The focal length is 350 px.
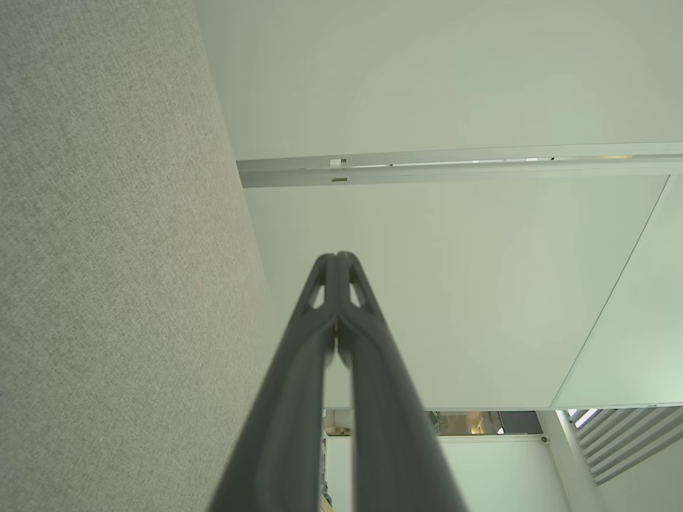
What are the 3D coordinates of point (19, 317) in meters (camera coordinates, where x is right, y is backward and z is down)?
(-0.145, -0.144, 0.028)

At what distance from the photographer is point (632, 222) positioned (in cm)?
76.2

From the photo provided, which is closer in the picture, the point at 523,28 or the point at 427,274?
the point at 523,28

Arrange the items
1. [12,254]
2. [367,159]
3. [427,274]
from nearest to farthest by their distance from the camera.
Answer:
[12,254] < [367,159] < [427,274]

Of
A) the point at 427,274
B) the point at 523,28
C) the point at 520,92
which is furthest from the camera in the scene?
the point at 427,274

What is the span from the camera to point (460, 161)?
2.289 ft

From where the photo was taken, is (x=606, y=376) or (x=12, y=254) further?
(x=606, y=376)

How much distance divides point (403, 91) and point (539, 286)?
58.9 centimetres

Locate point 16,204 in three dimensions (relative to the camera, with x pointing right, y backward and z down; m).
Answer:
(-0.143, -0.139, -0.023)

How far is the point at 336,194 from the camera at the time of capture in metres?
0.77

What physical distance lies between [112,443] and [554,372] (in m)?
1.21

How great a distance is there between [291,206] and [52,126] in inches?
25.13

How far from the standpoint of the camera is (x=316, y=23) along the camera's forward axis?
22.70 inches

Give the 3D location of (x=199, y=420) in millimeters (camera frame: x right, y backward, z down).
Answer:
(-128, -308, 149)

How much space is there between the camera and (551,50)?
0.56 meters

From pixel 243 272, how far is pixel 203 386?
15.3 centimetres

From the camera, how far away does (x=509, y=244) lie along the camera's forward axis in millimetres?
816

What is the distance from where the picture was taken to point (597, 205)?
0.74m

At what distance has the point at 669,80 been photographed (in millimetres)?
570

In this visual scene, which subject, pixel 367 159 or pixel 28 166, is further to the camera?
pixel 367 159

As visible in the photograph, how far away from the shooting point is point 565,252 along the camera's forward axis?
0.82 meters

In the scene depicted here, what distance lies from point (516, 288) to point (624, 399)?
0.67m

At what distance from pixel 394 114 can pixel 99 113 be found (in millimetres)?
563
